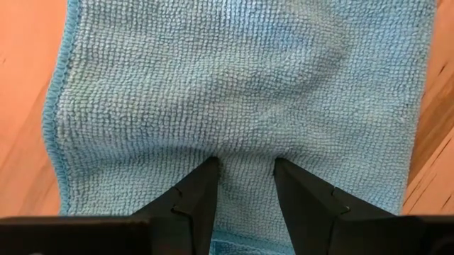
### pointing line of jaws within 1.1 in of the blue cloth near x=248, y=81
No.

